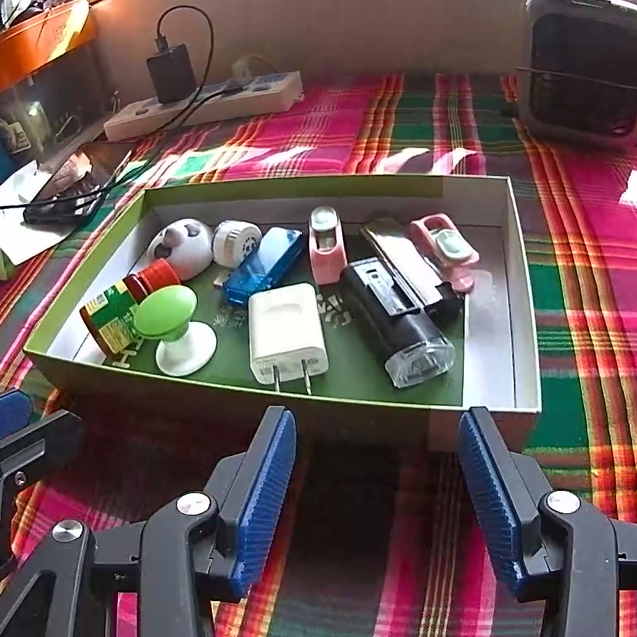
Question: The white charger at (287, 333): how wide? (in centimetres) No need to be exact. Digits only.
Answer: 3

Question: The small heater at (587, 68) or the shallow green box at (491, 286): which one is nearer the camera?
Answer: shallow green box

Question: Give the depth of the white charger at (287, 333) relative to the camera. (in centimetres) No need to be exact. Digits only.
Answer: 19

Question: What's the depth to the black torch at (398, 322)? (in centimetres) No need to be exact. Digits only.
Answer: 18

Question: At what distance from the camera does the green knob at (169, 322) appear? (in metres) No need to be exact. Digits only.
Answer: 0.18

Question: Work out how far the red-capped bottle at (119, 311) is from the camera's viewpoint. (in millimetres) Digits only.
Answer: 198

